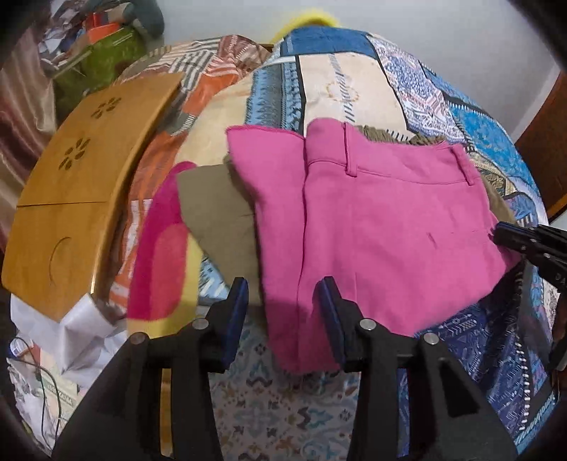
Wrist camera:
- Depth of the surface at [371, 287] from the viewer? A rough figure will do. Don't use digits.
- Eleven centimetres
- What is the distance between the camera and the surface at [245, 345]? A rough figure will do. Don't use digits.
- Thirteen centimetres
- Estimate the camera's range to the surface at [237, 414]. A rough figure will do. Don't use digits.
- Nine centimetres
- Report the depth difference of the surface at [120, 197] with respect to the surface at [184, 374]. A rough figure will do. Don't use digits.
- Seventeen centimetres
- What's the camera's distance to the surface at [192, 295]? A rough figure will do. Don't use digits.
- Fourteen centimetres
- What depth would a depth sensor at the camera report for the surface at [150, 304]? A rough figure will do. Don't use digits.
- Thirteen centimetres
